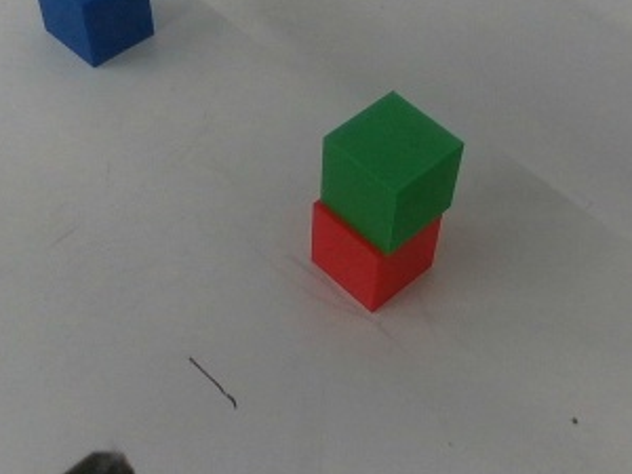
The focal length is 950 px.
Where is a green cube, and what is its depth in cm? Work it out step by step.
Location: (390, 150)
Edges: (345, 221), (430, 119)
Span in the image = sqrt((430 - 345)^2 + (221 - 119)^2) = 133 px
Physical span: about 6.7 cm
Distance from the camera = focal length * physical span / span in the image = 950 * 6.7 / 133 = 47.9 cm
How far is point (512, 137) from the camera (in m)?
0.61
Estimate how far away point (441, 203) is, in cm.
48.4
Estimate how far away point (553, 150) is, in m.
0.61
